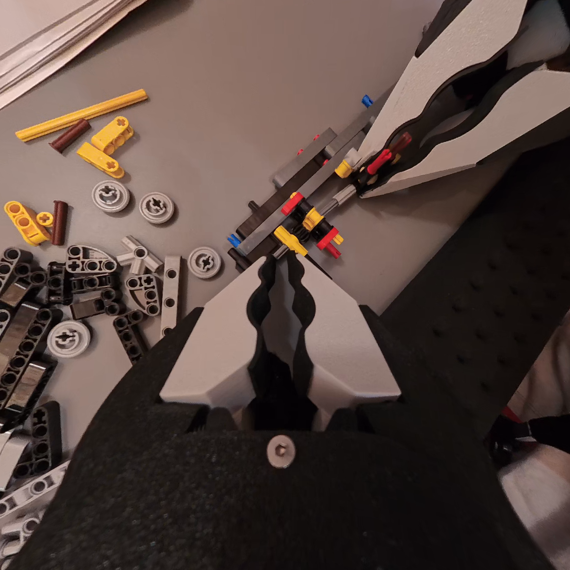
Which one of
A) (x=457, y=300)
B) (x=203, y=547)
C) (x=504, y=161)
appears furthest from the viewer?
(x=504, y=161)

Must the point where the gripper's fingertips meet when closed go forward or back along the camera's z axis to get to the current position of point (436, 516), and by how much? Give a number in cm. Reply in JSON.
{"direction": "back", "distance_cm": 11.1}

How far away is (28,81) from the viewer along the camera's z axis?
0.441ft

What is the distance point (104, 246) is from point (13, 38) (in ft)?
0.40

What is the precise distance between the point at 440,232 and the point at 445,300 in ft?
0.19

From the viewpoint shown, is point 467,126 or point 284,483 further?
point 467,126

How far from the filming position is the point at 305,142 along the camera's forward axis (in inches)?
6.57

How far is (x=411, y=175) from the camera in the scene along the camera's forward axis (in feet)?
0.47

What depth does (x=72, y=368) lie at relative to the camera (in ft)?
0.42

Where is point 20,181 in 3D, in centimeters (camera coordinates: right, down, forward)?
(-14.4, -5.6, 13.0)

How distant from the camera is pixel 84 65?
142 millimetres

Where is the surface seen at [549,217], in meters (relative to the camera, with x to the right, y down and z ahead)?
(0.196, -0.050, 0.177)

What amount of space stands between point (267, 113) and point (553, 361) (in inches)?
11.39

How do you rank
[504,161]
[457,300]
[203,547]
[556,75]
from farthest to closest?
[504,161] > [457,300] > [556,75] > [203,547]

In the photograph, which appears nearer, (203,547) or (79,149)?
(203,547)

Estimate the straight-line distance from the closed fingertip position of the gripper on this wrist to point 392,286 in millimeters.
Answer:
80

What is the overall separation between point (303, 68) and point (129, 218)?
15.9 cm

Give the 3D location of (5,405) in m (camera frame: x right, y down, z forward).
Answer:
(-0.133, 0.057, 0.114)

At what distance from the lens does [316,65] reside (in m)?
0.17

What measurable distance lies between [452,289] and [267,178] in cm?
14.2

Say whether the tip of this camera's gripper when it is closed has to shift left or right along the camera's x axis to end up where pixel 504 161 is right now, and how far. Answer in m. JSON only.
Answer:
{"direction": "right", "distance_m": 0.185}

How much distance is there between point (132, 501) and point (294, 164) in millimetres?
165

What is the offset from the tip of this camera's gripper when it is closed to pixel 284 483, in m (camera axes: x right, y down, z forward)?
(0.000, 0.052, -0.107)

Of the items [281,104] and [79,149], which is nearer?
[79,149]

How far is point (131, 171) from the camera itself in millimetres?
142

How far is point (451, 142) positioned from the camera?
13.1 cm

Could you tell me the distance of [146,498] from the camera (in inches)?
1.70
